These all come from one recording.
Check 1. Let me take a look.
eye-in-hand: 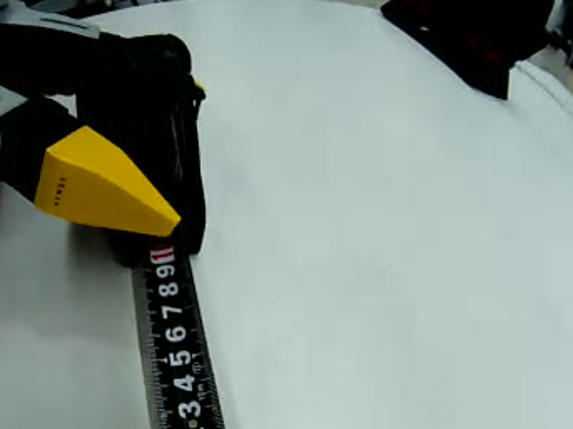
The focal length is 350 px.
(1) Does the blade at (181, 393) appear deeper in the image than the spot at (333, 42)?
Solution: no
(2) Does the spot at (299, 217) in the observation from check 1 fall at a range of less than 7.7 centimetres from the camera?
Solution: no
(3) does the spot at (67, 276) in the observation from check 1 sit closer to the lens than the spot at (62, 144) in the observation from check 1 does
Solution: no
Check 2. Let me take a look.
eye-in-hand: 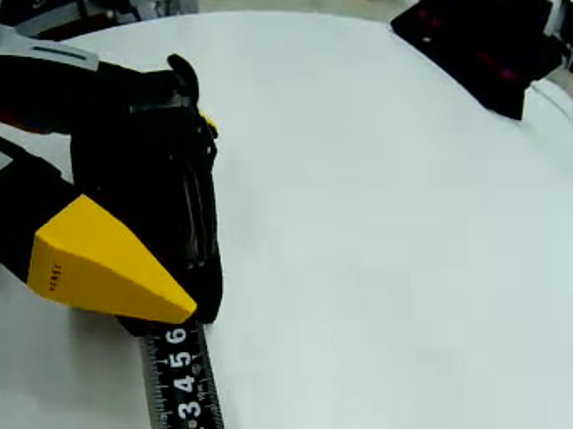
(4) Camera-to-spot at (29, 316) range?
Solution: 13.3 centimetres
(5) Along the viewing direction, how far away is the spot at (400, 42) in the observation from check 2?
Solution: 43.5 centimetres
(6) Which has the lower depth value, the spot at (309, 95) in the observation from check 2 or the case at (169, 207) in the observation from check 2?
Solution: the case at (169, 207) in the observation from check 2
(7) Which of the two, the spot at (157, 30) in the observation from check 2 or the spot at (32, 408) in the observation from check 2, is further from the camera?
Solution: the spot at (157, 30) in the observation from check 2
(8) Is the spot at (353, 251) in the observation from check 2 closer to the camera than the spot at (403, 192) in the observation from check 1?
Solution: yes
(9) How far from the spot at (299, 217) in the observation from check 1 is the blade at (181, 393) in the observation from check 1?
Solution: 11.2 centimetres
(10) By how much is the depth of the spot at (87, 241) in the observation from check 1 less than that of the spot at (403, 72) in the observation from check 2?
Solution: 19.6 centimetres
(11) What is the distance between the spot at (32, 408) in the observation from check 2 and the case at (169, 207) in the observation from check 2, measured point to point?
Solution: 10.8 centimetres
